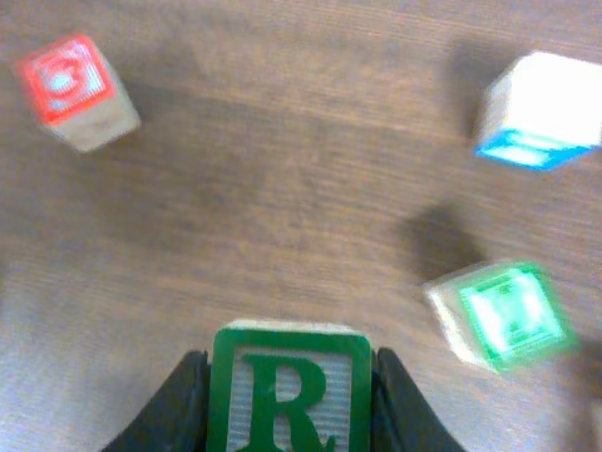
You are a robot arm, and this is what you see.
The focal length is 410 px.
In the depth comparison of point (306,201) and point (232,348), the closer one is point (232,348).
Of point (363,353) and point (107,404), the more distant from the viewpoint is point (107,404).
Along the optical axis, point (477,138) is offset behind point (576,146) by 2.9 cm.
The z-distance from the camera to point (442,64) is 19.8 cm.
